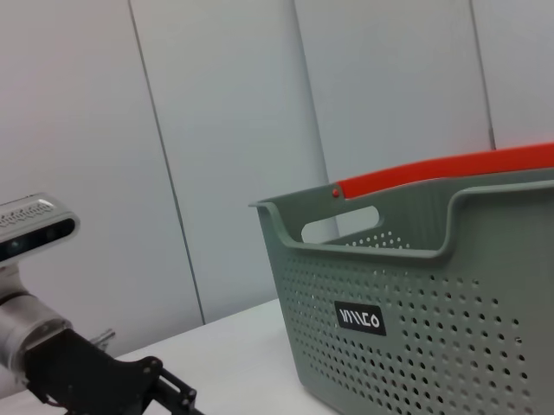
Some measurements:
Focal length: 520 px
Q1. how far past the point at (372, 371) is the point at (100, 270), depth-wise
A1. 415 mm

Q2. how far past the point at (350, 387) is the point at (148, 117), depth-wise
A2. 403 mm

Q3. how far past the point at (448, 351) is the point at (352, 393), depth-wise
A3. 101 mm

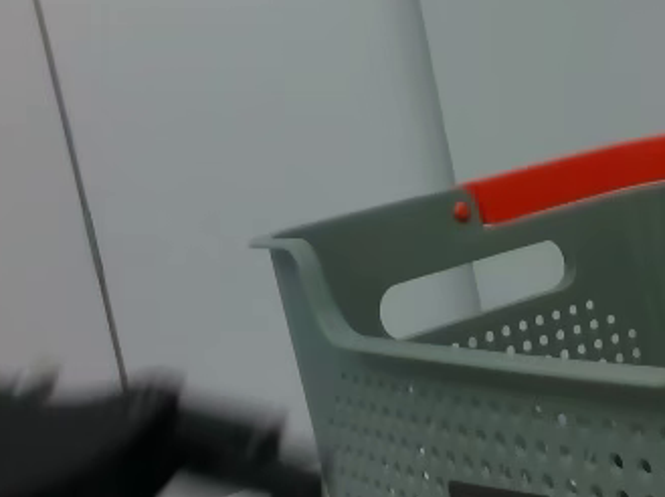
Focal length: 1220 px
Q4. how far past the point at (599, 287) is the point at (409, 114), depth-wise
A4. 325 mm

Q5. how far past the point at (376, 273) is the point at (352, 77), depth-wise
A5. 362 mm

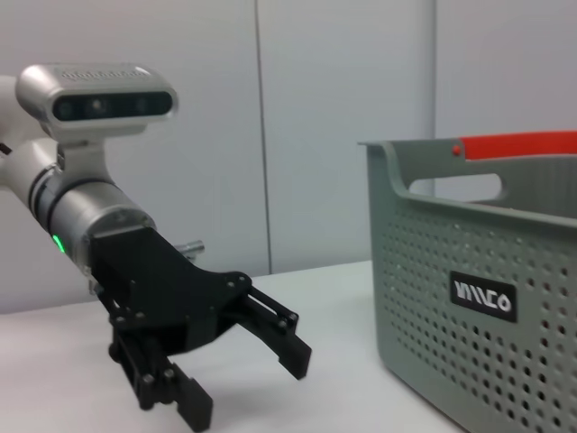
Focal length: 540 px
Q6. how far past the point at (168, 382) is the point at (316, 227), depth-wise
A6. 551 mm

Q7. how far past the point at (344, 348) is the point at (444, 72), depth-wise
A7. 288 mm

